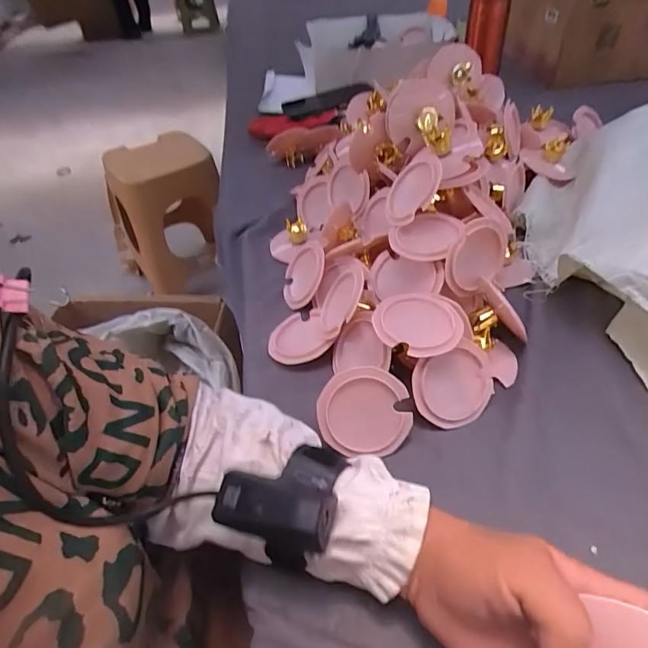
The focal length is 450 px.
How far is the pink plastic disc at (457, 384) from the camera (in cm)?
39.3
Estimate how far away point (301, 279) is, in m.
0.51
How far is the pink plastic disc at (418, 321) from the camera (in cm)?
39.9
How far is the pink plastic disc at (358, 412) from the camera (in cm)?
37.0
